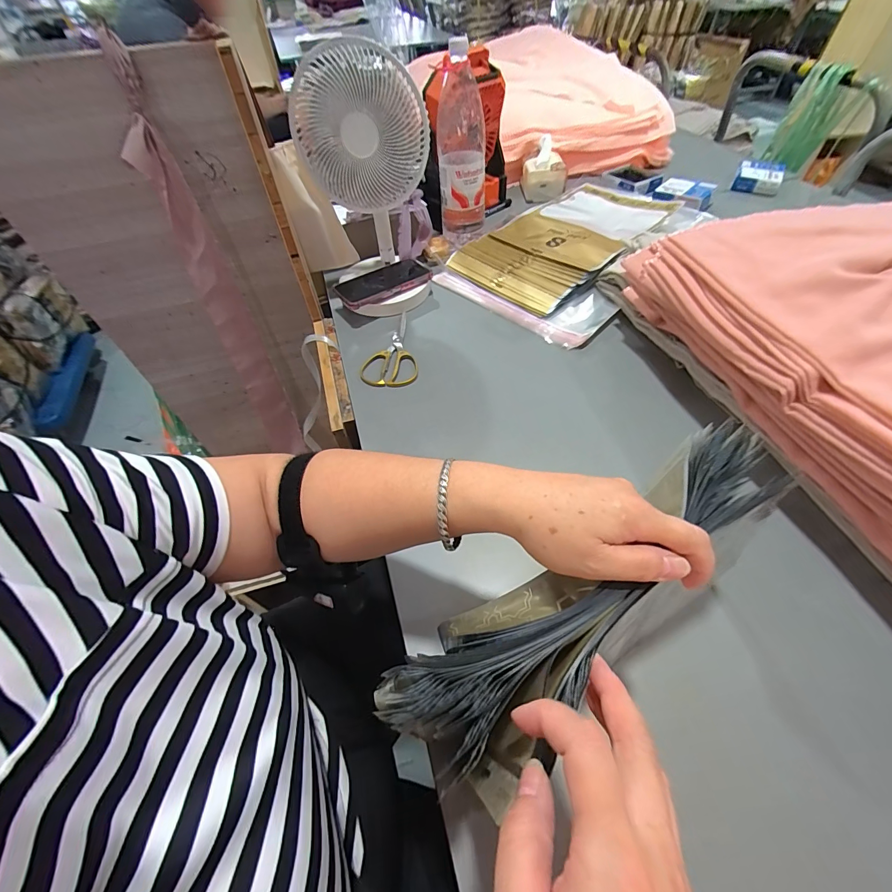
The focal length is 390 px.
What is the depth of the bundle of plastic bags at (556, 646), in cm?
24.1
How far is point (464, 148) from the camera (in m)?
0.717
